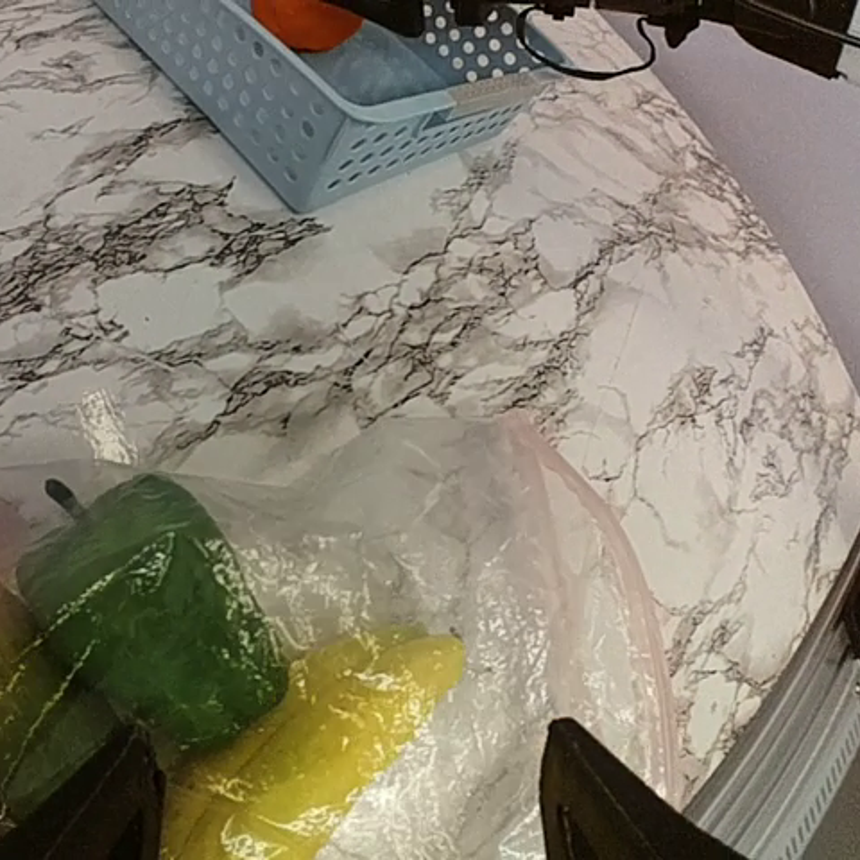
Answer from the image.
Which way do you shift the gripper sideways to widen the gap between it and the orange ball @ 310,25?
Right.
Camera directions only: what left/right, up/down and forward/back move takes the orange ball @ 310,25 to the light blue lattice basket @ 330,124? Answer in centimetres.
Right 1.4 centimetres, down 11.2 centimetres, back 6.7 centimetres.
